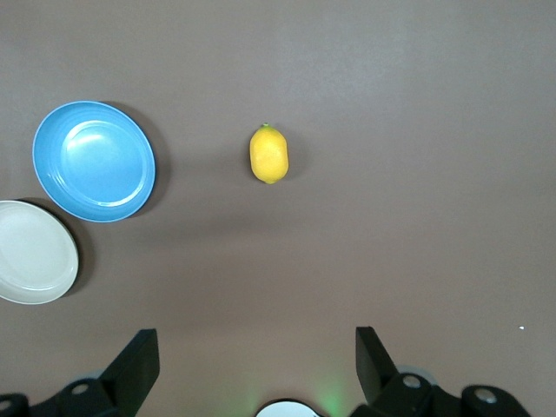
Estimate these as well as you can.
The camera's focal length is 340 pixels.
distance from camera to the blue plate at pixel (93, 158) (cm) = 55.5
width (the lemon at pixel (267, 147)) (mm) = 57
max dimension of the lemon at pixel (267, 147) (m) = 0.093
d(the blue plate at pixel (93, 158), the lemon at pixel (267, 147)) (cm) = 29.6
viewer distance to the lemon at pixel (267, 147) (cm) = 50.0
